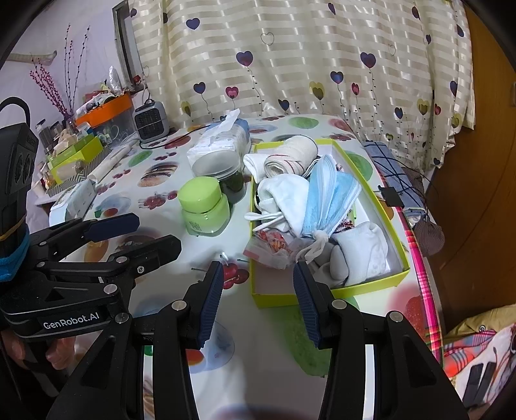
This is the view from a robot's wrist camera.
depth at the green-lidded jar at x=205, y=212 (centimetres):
22
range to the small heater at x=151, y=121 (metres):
0.54
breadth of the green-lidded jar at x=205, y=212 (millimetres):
58
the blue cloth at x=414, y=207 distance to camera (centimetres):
47
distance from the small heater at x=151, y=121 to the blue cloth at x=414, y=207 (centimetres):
89
